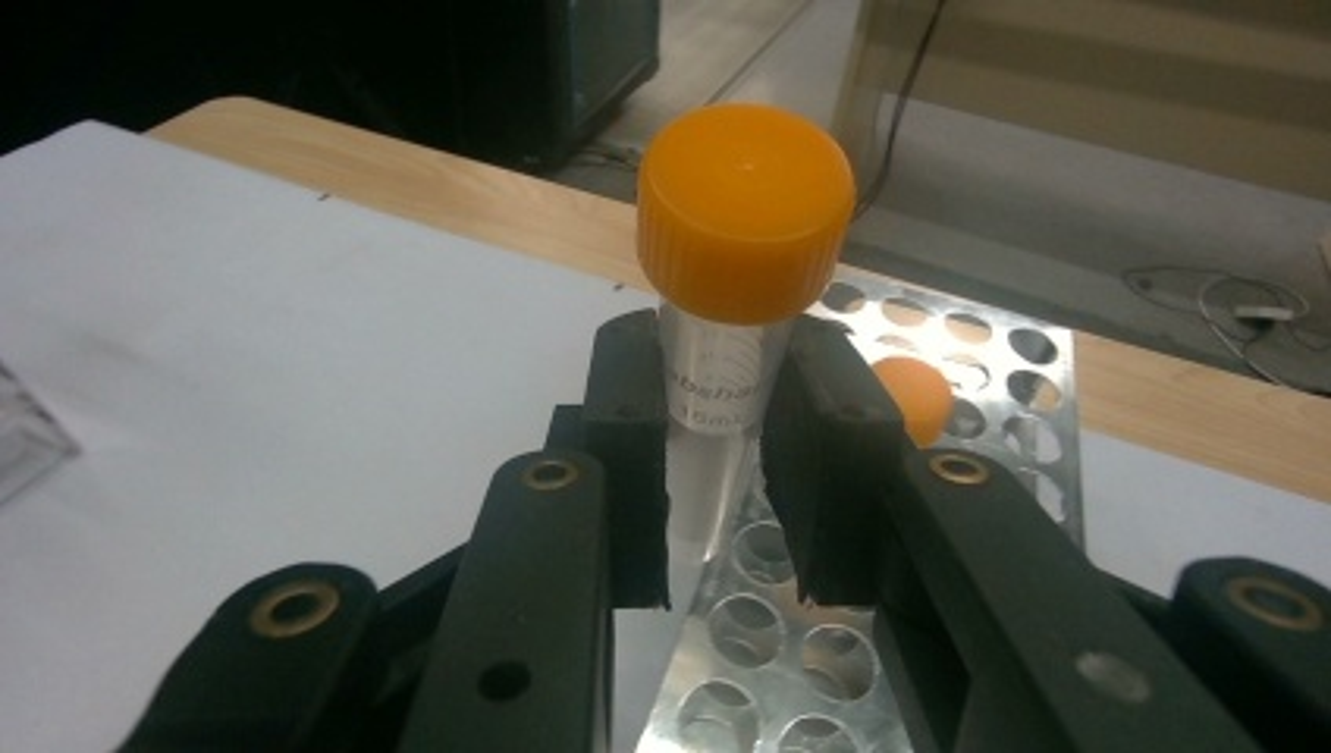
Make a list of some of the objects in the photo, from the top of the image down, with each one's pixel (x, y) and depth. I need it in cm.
1. clear plastic container: [745, 211]; 6.8 cm
2. white cable: [1288, 309]; 149.7 cm

